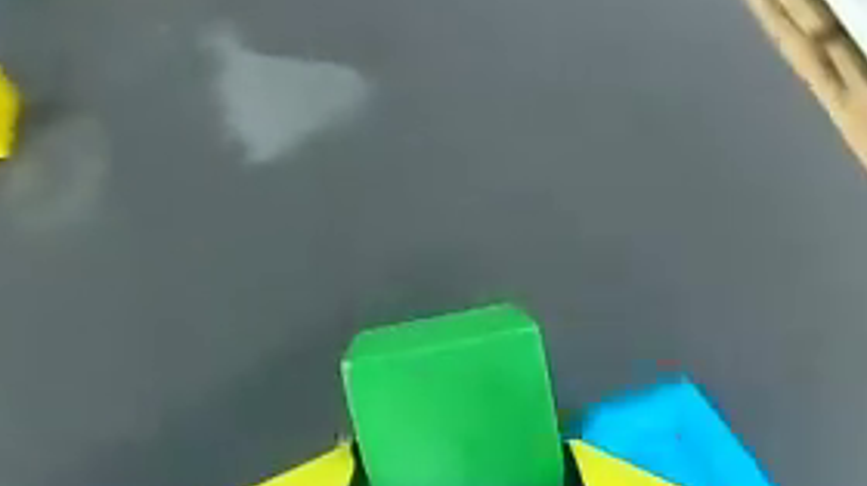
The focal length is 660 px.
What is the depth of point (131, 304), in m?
0.217
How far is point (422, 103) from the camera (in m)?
0.270
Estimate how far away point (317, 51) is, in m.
0.267
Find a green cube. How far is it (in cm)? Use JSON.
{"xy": [447, 391], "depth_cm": 11.3}
